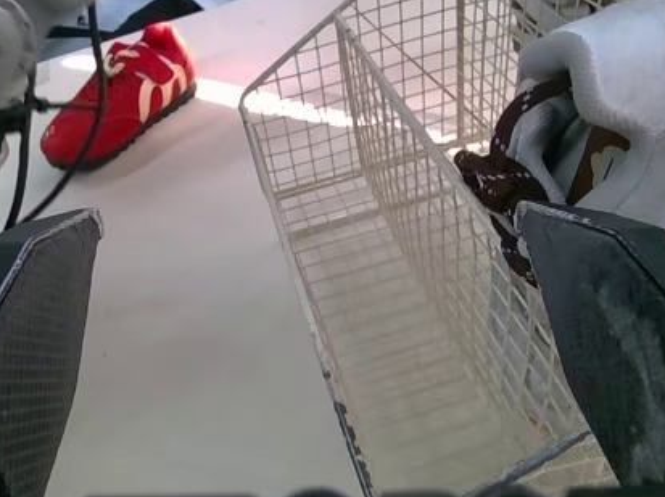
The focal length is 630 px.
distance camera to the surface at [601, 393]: 83 mm.
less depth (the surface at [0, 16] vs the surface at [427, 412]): The surface at [0, 16].
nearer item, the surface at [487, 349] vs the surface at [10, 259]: The surface at [10, 259].
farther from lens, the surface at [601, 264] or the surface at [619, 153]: The surface at [619, 153].
